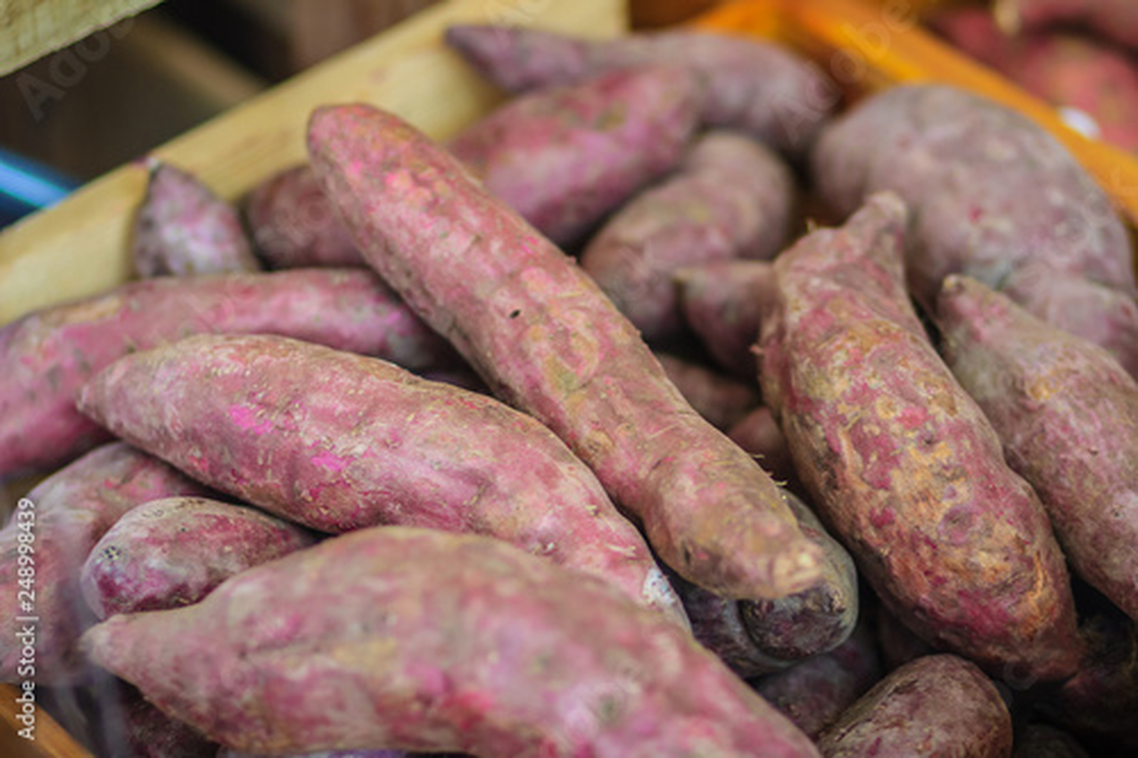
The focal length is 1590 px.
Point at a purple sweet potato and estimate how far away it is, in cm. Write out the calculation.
Pixel: (367, 449)
Opposite edges: (103, 372), (677, 599)
Apparent span = √((677 - 103)² + (599 - 372)²) = 617 px
Physical span ≈ 16.5 cm
Depth = focal length × physical span / apparent span = 1590 × 16.5 / 617 = 42.5 cm
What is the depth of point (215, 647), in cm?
37.5
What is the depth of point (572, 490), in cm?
41.3
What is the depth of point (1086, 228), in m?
0.56
